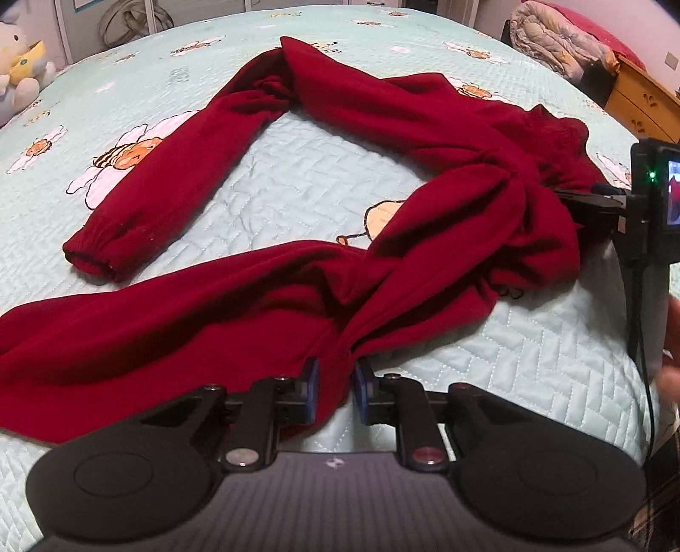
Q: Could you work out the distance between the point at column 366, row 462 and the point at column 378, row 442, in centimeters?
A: 10.0
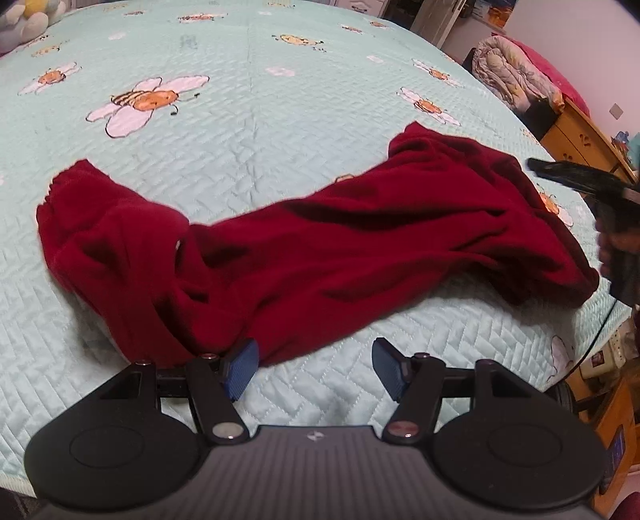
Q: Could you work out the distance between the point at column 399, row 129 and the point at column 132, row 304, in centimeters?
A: 45.1
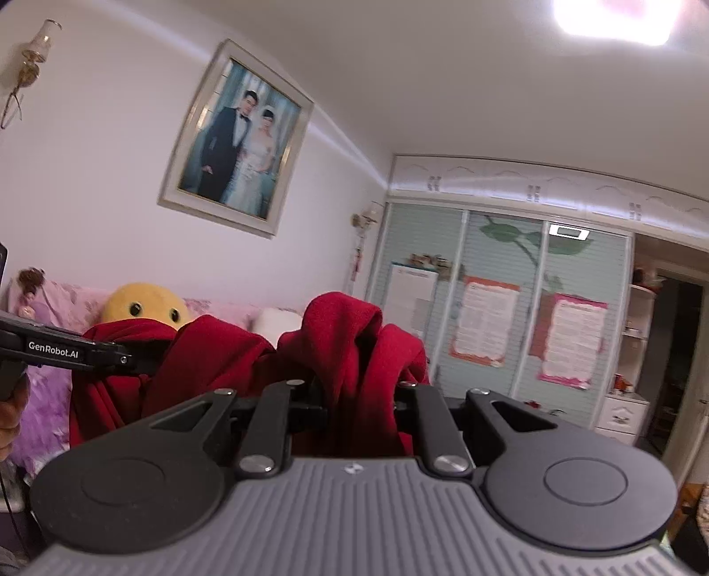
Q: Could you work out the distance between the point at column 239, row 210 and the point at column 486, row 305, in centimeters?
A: 190.6
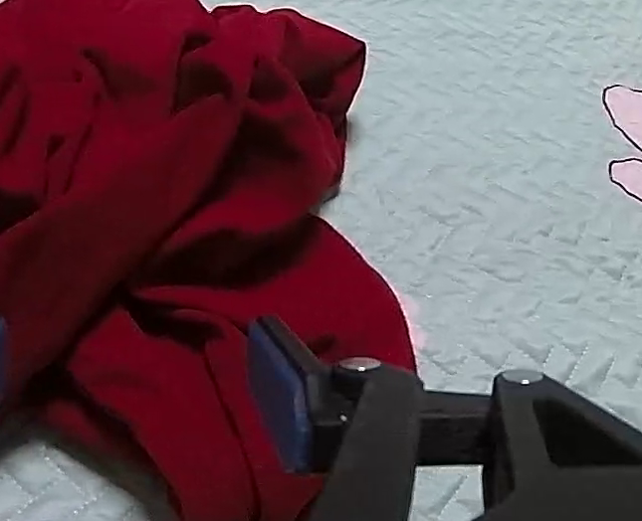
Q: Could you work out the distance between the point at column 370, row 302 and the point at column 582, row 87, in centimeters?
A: 27.7
